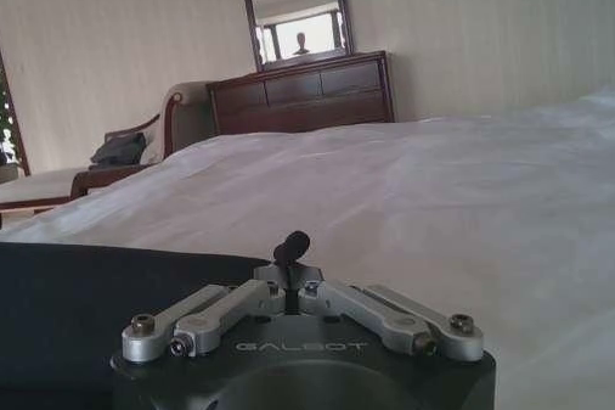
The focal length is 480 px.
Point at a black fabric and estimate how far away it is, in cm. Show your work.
Location: (123, 150)
Endpoints: (91, 157), (145, 146)
Size in the image = √((145 − 91)² + (157 − 146)²) = 55 px
Actual size ≈ 41.3 cm
Depth = focal length × actual size ÷ size in the image = 480 × 41.3 ÷ 55 = 360.4 cm
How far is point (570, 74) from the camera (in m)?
2.94
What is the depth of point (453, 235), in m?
0.42
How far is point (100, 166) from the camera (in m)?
3.39
